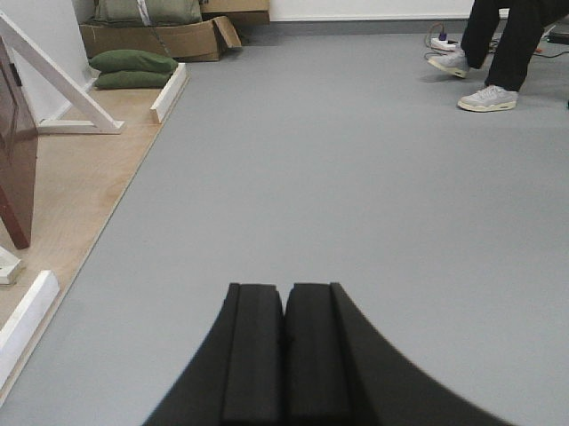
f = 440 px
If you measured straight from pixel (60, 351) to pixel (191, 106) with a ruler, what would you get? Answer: 1.55 metres
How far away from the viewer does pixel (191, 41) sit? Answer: 2.89 metres
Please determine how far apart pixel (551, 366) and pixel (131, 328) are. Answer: 1.08 metres
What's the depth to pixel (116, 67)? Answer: 2.54 metres
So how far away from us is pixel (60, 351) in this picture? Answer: 1.15 metres
